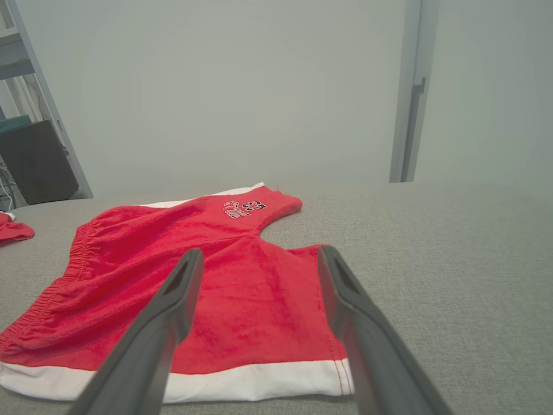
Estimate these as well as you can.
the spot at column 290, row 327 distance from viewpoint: 9 in
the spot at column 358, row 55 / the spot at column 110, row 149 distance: 29 in
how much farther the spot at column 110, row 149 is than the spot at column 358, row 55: 7 in
